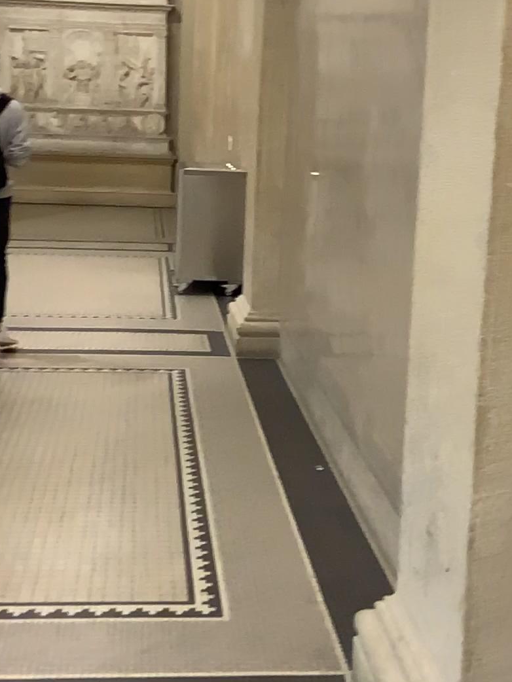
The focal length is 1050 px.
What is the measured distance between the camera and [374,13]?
3740mm

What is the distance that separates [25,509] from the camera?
394 cm

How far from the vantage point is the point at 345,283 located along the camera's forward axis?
444 centimetres

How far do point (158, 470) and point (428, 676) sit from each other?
2.15 meters

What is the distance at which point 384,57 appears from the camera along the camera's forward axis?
3.61 m

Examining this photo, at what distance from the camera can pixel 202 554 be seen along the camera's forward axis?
3649 mm

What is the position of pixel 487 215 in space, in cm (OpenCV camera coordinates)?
(46, -25, 208)

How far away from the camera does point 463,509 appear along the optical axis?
221 centimetres

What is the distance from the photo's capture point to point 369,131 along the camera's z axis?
3.85 metres

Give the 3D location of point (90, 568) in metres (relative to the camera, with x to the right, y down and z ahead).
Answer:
(-0.54, 0.73, 3.49)

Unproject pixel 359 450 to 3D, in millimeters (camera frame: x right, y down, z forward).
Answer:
(406, 425, 4171)

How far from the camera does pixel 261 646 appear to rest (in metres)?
3.06

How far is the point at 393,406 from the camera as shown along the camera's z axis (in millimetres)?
3477
